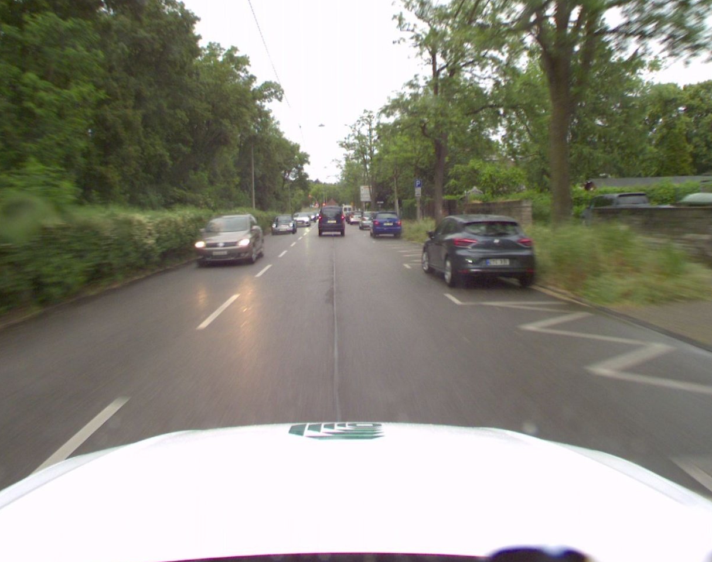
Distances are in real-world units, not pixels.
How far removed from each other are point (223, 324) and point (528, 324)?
4.10m

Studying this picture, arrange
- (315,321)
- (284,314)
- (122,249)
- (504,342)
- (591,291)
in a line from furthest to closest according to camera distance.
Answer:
1. (122,249)
2. (591,291)
3. (284,314)
4. (315,321)
5. (504,342)

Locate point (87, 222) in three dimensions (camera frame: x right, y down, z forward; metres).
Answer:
(-5.45, -1.17, 11.21)

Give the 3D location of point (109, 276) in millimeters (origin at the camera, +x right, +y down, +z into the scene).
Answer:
(-5855, -115, 13289)

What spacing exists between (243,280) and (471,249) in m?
5.20

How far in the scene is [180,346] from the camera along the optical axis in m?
6.63

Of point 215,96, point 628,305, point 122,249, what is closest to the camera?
point 628,305

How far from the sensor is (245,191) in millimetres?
78163

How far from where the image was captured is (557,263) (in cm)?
1104

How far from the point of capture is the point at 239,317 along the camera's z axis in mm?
8408

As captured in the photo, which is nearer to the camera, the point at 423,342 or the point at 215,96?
the point at 423,342

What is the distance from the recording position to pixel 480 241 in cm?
1117

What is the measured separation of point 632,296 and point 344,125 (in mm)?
65965

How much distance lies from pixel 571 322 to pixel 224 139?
47.4 m

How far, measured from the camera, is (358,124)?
68792 mm

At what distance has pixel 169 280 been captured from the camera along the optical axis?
1363cm

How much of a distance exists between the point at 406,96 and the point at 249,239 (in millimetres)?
13369

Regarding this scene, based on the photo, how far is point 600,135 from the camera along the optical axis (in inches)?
1536

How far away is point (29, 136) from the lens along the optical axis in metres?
21.0

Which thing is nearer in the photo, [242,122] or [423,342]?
[423,342]

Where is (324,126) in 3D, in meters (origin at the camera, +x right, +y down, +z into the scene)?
(-2.29, -10.87, 39.33)

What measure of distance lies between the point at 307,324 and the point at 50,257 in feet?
16.9

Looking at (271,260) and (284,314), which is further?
(271,260)
